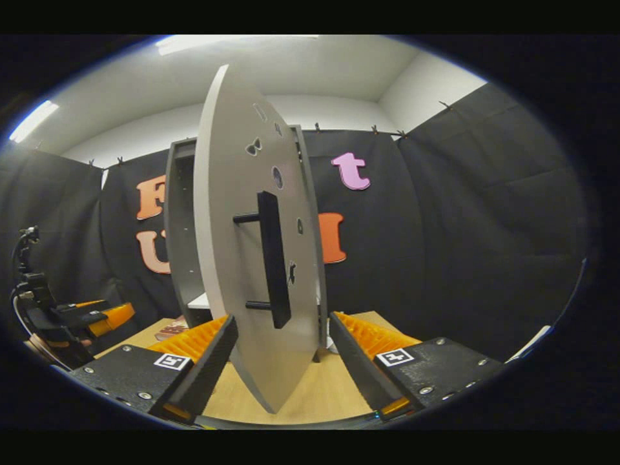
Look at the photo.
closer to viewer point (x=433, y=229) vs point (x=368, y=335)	point (x=368, y=335)
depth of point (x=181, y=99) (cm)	132.8
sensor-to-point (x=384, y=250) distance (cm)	111.6
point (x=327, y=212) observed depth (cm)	110.3
